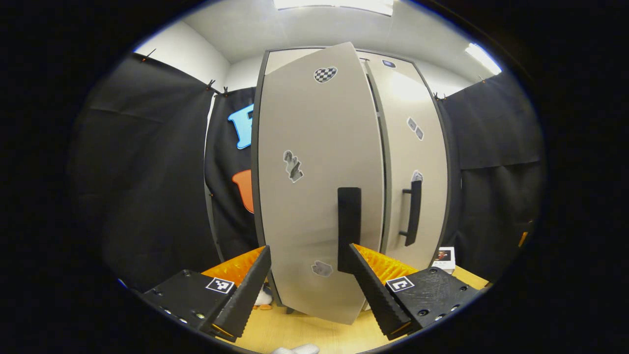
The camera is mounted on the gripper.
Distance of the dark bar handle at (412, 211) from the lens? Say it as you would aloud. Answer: two hundred fifteen millimetres
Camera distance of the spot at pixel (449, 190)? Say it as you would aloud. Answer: three hundred seven millimetres
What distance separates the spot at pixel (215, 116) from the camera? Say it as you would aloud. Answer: eight hundred forty millimetres
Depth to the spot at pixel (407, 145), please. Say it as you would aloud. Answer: two hundred thirty-nine millimetres
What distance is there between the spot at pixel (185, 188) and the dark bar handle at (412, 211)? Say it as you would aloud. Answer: nine hundred seventy-six millimetres
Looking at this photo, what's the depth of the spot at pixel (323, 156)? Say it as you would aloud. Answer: two hundred fifty-five millimetres
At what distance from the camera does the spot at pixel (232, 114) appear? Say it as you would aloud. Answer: eight hundred seventy-one millimetres
